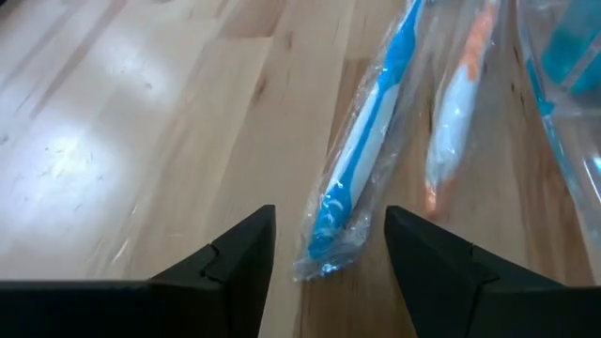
**Question:** Report the horizontal and vertical correction that brings the gripper in line with the orange-marked toothbrush at [453, 132]. Use cm. Digits only. Positive means right and up.
**Answer:** (4.7, 3.0)

**Question:** What distance is the wrapped blue toothbrush at [352, 169] from the camera at, in cm? Digits only.
**Answer:** 11.6

**Question:** what's the side-to-side gap from the fingers to the wrapped blue toothbrush at [352, 169]
Use cm. Digits only. Positive means right.
**Answer:** 0.9

**Question:** How much approach distance remains between the fingertips and the orange-marked toothbrush at [453, 132], in cm? Digits only.
**Answer:** 1.6

